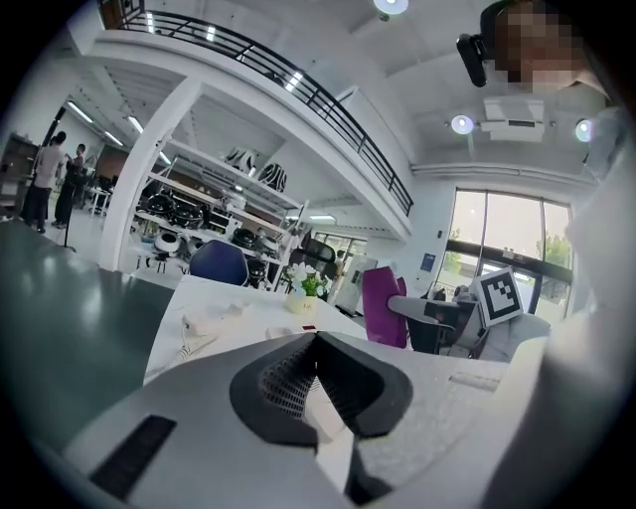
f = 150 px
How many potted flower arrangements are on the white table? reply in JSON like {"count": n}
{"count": 1}
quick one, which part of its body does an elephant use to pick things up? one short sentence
An elephant picks things up with its trunk.
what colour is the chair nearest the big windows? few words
Purple or magenta
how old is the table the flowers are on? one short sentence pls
I can't tell the table's age from a photo.
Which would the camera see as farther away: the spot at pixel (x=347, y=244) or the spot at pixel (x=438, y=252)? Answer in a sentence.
In this photo, of the spot at pixel (x=347, y=244) and the spot at pixel (x=438, y=252), the more distant one is the spot at pixel (x=347, y=244).
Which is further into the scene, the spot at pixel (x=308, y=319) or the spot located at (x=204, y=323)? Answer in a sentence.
Comparing how far the spot at pixel (x=308, y=319) and the spot located at (x=204, y=323) are from the camera, the farther is the spot at pixel (x=308, y=319).
